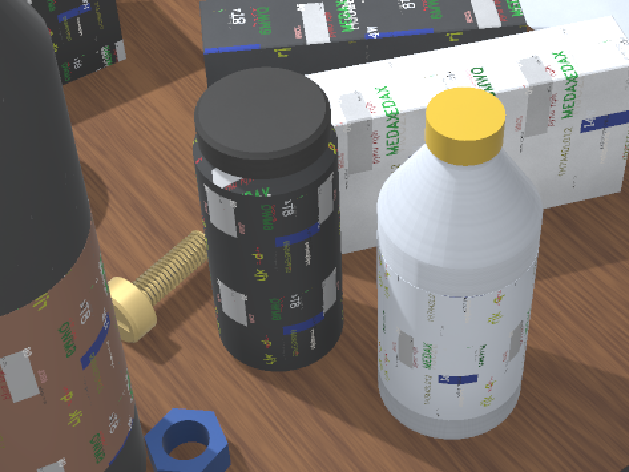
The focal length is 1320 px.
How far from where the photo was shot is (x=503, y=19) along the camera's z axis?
735 mm

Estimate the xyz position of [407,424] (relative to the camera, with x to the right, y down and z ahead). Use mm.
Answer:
(42, 85, 598)

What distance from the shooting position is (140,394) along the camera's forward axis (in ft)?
2.029

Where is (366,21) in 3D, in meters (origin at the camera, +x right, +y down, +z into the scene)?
(0.029, -0.119, 0.737)

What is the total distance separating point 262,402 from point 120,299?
81 mm

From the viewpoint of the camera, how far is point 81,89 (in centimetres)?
76.6

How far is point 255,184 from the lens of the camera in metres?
0.531

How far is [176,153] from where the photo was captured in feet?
2.386

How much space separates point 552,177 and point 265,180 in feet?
0.654

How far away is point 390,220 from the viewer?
0.522 m

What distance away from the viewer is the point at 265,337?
59.8 centimetres

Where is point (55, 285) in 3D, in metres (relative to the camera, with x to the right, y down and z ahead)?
(-0.089, 0.017, 0.460)

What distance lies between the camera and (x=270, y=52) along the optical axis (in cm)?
72.8

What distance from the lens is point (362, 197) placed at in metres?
0.645

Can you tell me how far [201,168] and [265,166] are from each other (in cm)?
3.3

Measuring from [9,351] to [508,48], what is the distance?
11.64 inches
